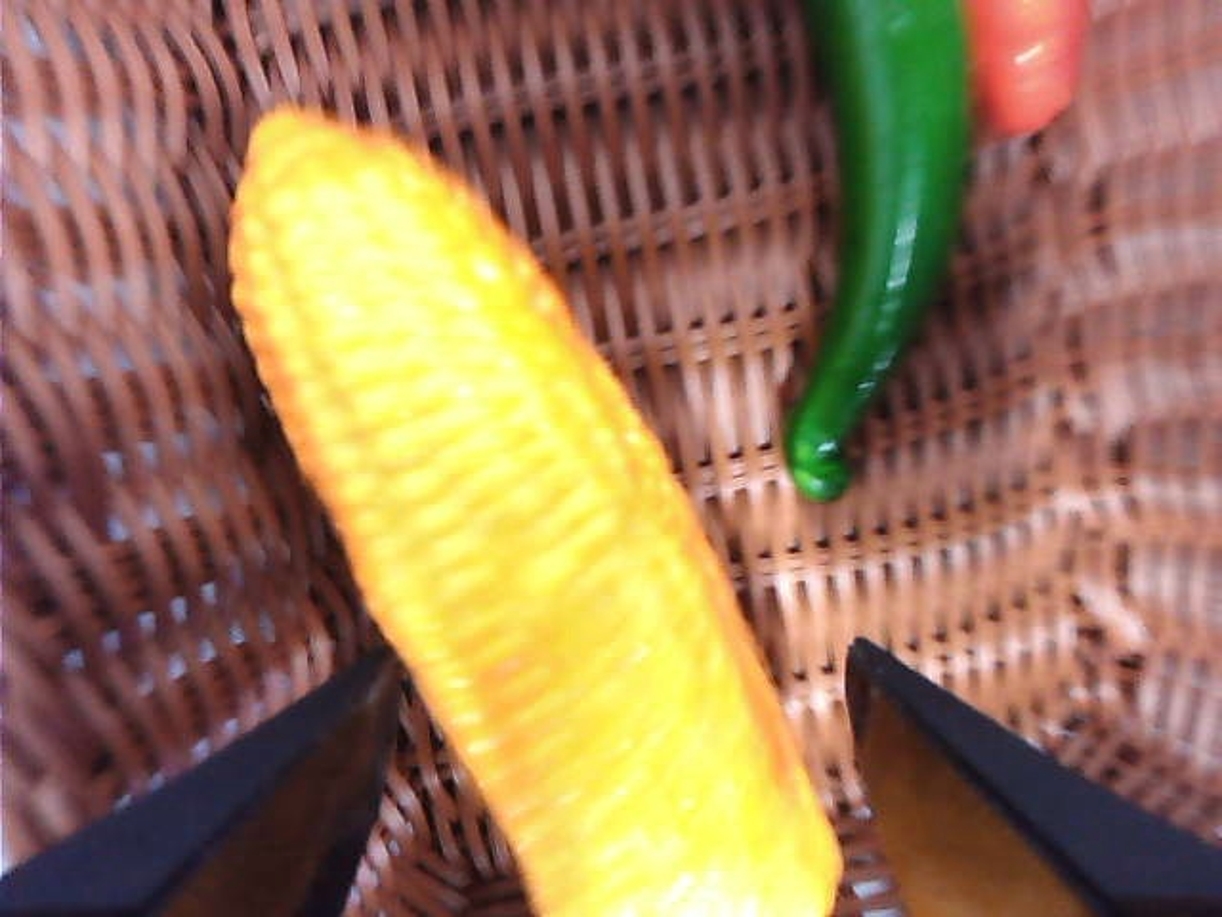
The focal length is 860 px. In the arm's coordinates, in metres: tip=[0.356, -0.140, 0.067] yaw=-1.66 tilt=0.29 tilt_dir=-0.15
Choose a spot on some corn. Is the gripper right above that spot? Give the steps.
Corn: pixel (537, 575)
Where the gripper would land: (632, 667)
Offset right in the image ≈ -0.012 m
Offset up in the image ≈ 0.016 m
Image right, in the arm's axes = (cos(yaw), sin(yaw)) = (cos(-1.66), sin(-1.66)) = (-0.089, -0.996)
Image up, in the arm's axes = (-sin(yaw), cos(yaw)) = (0.996, -0.089)
Move = offset right × image right + offset up × image up = -0.012 × (-0.089, -0.996) + 0.016 × (0.996, -0.089) = (0.017, 0.011) m
Goal = tip + move = (0.356, -0.140) + (0.017, 0.011) = (0.373, -0.129) m
Distance to move = √(0.017² + 0.011²) = 0.02025 m
Lined up (within 0.02 m)? 0.02025 ≥ 0.02, so no
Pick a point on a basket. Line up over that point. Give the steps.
Basket: pixel (575, 191)
Where the gripper would land: (632, 667)
Offset right in the image ≈ -0.009 m
Offset up in the image ≈ 0.074 m
Image right, in the arm's axes = (cos(yaw), sin(yaw)) = (cos(-1.66), sin(-1.66)) = (-0.089, -0.996)
Image up, in the arm's axes = (-sin(yaw), cos(yaw)) = (0.996, -0.089)
Move = offset right × image right + offset up × image up = -0.009 × (-0.089, -0.996) + 0.074 × (0.996, -0.089) = (0.075, 0.002) m
Goal = tip + move = (0.356, -0.140) + (0.075, 0.002) = (0.431, -0.138) m
Distance to move = √(0.075² + 0.002²) = 0.075 m
Lined up already (within 0.02 m)? 0.075 ≥ 0.02, so no
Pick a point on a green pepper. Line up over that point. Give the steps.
Green pepper: pixel (879, 251)
Where the gripper would land: (632, 667)
Offset right in the image ≈ 0.038 m
Offset up in the image ≈ 0.061 m
Image right, in the arm's axes = (cos(yaw), sin(yaw)) = (cos(-1.66), sin(-1.66)) = (-0.089, -0.996)
Image up, in the arm's axes = (-sin(yaw), cos(yaw)) = (0.996, -0.089)
Move = offset right × image right + offset up × image up = 0.038 × (-0.089, -0.996) + 0.061 × (0.996, -0.089) = (0.057, -0.043) m
Goal = tip + move = (0.356, -0.140) + (0.057, -0.043) = (0.413, -0.183) m
Distance to move = √(0.057² + (-0.043)²) = 0.071 m
Lined up already (within 0.02 m)? 0.071 ≥ 0.02, so no
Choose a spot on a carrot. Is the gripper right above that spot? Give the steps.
Carrot: pixel (1022, 58)
Where the gripper would land: (632, 667)
Offset right in the image ≈ 0.060 m
Offset up in the image ≈ 0.090 m
Image right, in the arm's axes = (cos(yaw), sin(yaw)) = (cos(-1.66), sin(-1.66)) = (-0.089, -0.996)
Image up, in the arm's axes = (-sin(yaw), cos(yaw)) = (0.996, -0.089)
Move = offset right × image right + offset up × image up = 0.060 × (-0.089, -0.996) + 0.090 × (0.996, -0.089) = (0.084, -0.068) m
Goal = tip + move = (0.356, -0.140) + (0.084, -0.068) = (0.440, -0.208) m
Distance to move = √(0.084² + (-0.068)²) = 0.108 m
Lined up (within 0.02 m)? 0.108 ≥ 0.02, so no
